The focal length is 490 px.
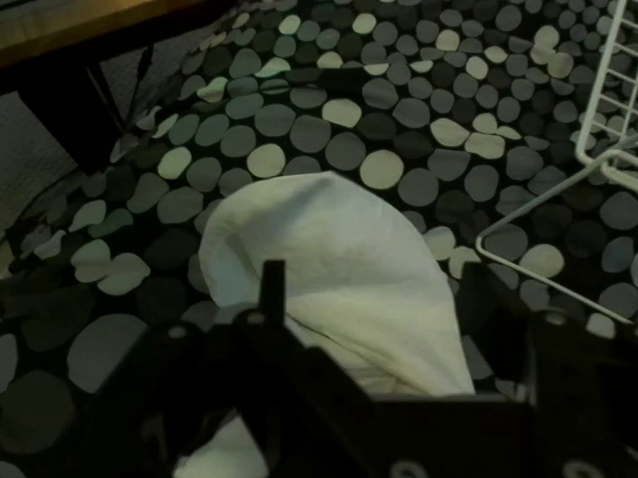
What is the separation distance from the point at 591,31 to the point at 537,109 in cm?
13.3

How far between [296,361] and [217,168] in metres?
0.457

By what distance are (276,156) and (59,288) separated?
10.89 inches

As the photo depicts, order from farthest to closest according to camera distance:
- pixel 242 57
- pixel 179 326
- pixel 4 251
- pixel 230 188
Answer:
1. pixel 4 251
2. pixel 242 57
3. pixel 230 188
4. pixel 179 326

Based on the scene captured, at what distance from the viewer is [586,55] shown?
24.02 inches

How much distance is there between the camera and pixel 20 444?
434 mm

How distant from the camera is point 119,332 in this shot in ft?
1.537

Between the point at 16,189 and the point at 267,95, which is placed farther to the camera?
the point at 16,189

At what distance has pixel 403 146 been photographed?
1.793ft

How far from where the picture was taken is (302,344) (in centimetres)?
11.2

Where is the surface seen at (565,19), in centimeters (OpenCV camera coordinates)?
(29.8, -26.8, 61.8)

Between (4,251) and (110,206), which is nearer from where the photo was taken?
(110,206)

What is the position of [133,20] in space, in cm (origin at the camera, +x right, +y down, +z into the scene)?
(-23.1, -27.2, 59.2)

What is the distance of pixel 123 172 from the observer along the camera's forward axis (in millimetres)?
575

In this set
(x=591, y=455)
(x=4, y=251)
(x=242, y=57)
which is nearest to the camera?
(x=591, y=455)

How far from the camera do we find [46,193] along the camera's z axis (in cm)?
116.9

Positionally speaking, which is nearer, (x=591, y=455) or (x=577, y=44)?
(x=591, y=455)

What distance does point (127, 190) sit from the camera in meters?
0.557

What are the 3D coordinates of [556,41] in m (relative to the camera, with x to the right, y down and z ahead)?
(0.285, -0.239, 0.613)

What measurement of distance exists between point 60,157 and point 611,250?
3.959 feet

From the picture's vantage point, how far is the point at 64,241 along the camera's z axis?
557 mm

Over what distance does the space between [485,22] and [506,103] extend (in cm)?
11.1

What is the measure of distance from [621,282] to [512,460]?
558 mm
